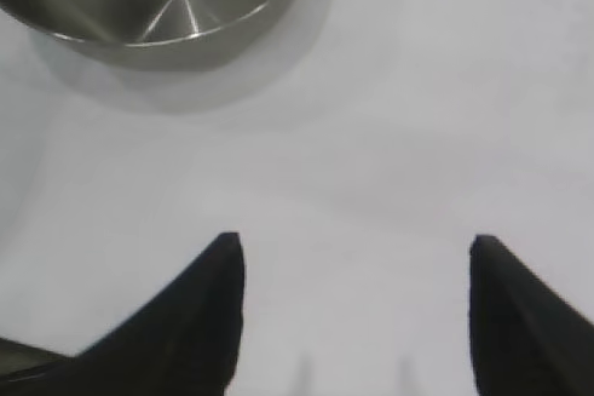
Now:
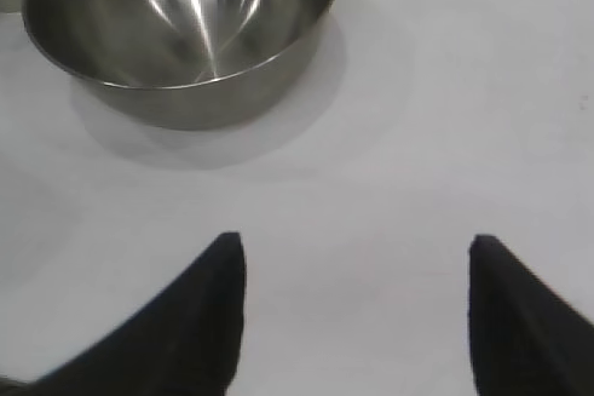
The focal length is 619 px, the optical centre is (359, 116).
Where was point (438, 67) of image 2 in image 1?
[432, 7]
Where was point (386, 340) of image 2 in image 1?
[362, 313]
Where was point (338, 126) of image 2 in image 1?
[321, 73]
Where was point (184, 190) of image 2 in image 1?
[155, 141]
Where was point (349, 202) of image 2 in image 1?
[330, 162]
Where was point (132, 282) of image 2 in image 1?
[102, 242]
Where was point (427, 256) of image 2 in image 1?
[408, 224]
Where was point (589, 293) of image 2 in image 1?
[568, 270]
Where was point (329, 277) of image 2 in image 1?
[307, 244]
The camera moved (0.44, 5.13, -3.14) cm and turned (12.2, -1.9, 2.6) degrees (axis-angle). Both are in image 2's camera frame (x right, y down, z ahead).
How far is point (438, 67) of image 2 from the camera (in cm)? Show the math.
Match in image 1: (432, 7)
Lens distortion: small
Corrected for the turn = (432, 7) rotated by (-12.2, 1.9, -2.6) degrees = (450, 136)
Parallax in y = 136 − 67 = 69 px
Pixels from centre = 136 − 116 = 20 px
Depth = (focal length × move down − pixels from centre × move ahead) / parallax = (619 × 5.13 − 20 × (-3.14)) / 69 = (3175.47 − (-62.8)) / 69 = 3238.27 / 69 = 46.9 cm
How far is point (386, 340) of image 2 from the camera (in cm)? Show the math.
Match in image 1: (362, 313)
Lens distortion: small
Corrected for the turn = (362, 313) rotated by (-12.2, 1.9, -2.6) degrees = (397, 471)
Parallax in y = 471 − 340 = 131 px
Pixels from centre = 471 − 116 = 355 px
Depth = (focal length × move down − pixels from centre × move ahead) / parallax = (619 × 5.13 − 355 × (-3.14)) / 131 = (3175.47 − (-1114.7)) / 131 = 4290.17 / 131 = 32.7 cm
